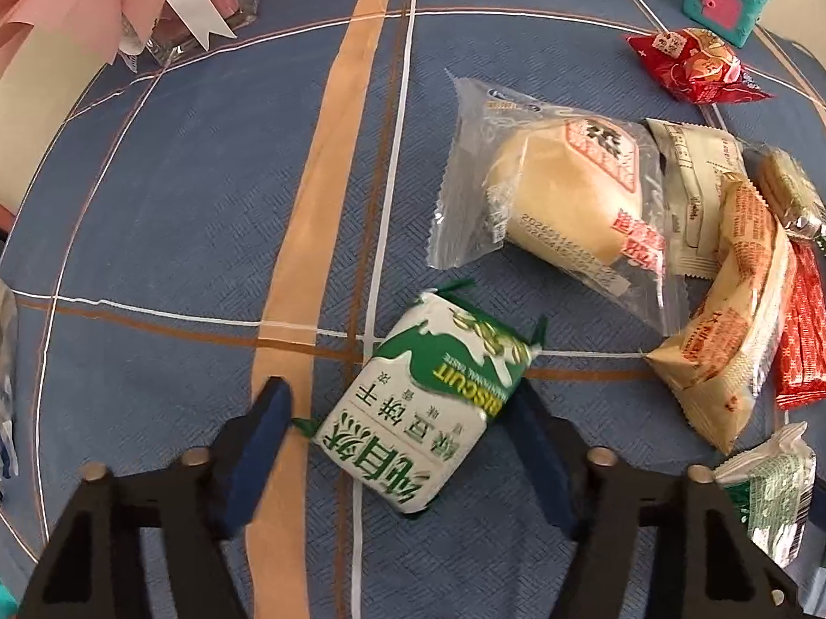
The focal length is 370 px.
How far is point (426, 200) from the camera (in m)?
0.152
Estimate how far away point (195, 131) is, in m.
0.199
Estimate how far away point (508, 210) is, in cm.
10.2
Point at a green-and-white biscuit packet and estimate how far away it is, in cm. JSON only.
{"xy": [448, 367], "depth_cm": 10.2}
